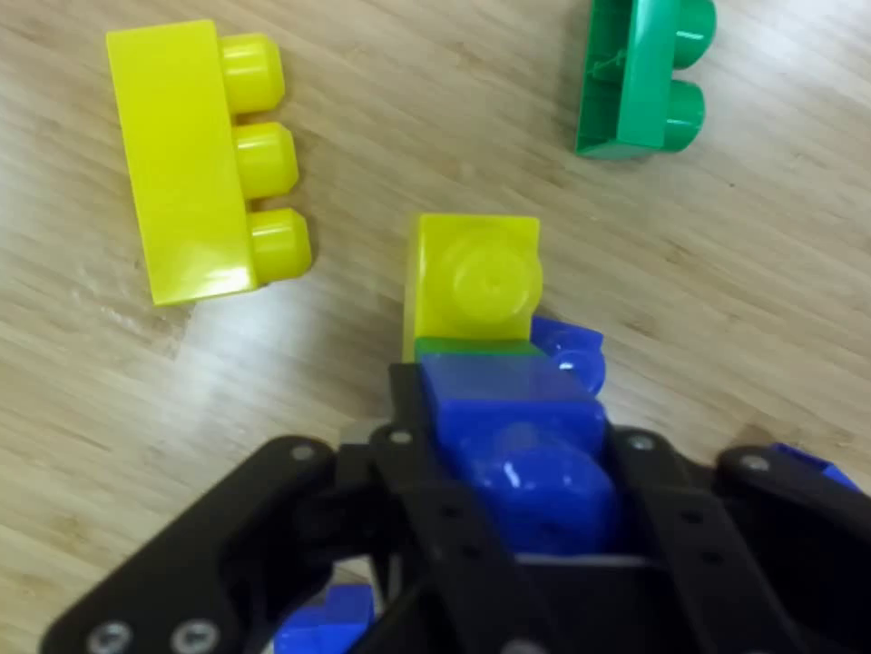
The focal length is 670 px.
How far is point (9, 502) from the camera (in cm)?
27.2
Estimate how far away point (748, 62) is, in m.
0.268
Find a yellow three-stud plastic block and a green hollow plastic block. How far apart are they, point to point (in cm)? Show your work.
Yellow three-stud plastic block: at (193, 78), depth ~ 23.1 cm
Green hollow plastic block: at (649, 37), depth ~ 23.6 cm
Offset in the image plane ~ 16.1 cm
Depth offset = 23.6 - 23.1 = 0.5 cm
Distance = sqrt(offset in the image plane**2 + depth offset**2) = sqrt(16.1**2 + 0.5**2) = 16.1 cm
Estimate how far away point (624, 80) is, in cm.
23.5
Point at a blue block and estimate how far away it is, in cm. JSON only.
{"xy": [569, 341], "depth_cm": 21.7}
